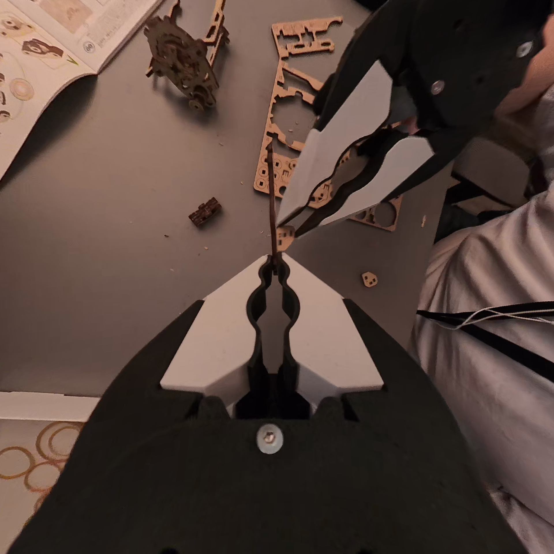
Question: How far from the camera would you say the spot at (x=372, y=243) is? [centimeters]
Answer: I'd estimate 28.4 cm.

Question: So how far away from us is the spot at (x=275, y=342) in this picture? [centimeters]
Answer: The spot at (x=275, y=342) sits about 26.1 cm away.

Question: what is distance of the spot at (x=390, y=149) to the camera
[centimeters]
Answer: 14.5 cm or so.

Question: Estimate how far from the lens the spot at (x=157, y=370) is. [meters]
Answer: Roughly 0.069 m.

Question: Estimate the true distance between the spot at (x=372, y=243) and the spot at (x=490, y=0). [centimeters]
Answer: Roughly 19.8 cm.

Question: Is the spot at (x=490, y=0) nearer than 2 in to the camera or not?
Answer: No

